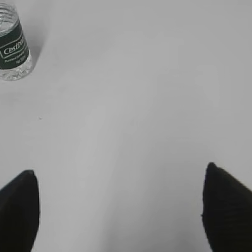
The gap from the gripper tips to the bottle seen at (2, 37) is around 12 inches.
